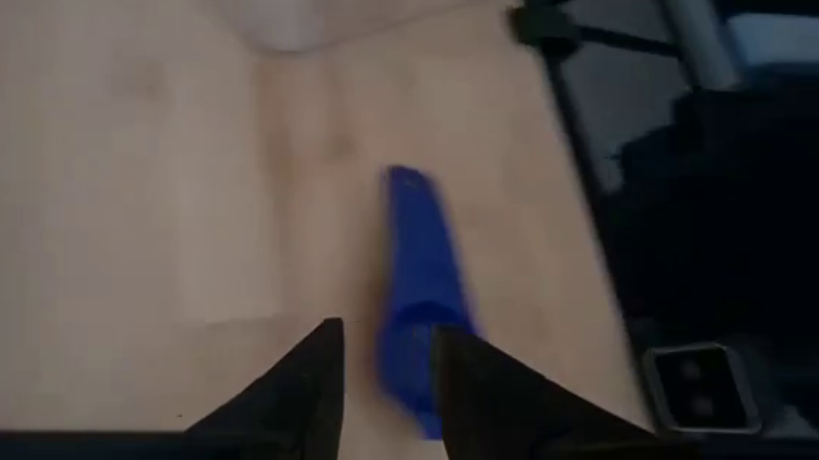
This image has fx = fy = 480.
Q: if the hand moves 9 inches straight ahead, does it still fall short of the cup at pixel 420,265
Answer in JSON.
A: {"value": false}
Q: which way to nudge the arm for the cup at pixel 420,265, left or right
Answer in JSON.
A: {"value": "right"}
